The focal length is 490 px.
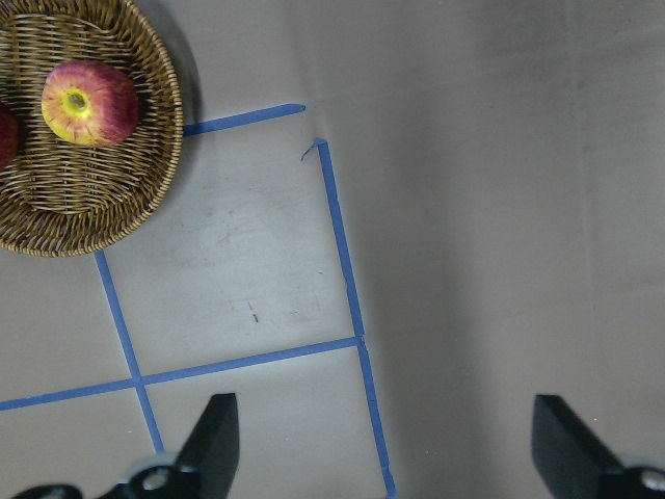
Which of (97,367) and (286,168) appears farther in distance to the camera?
(97,367)

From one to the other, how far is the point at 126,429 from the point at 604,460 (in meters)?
0.539

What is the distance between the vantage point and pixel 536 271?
49.0cm

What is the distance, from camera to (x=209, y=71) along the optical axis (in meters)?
0.442

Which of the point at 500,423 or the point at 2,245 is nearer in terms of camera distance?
the point at 2,245

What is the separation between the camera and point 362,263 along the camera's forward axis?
0.486 meters

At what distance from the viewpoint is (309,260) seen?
1.593ft

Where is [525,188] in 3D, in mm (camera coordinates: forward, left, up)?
(469, -178, 58)

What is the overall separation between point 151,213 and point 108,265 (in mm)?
71

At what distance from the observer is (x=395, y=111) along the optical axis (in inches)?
17.75

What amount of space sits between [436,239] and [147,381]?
1.111 feet

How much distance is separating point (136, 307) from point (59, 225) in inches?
4.23

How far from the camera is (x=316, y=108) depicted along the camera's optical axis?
0.450 m

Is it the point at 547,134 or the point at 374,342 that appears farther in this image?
the point at 374,342

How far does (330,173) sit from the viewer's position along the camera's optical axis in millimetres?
465

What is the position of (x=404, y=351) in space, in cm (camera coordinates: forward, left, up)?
(50.9, -6.6, -10.8)

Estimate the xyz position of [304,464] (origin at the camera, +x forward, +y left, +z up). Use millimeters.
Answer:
(542, 41, -241)

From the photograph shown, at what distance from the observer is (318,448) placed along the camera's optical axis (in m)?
0.537

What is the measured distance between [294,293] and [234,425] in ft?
1.175

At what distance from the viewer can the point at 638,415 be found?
0.529m

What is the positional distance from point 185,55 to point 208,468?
0.413m
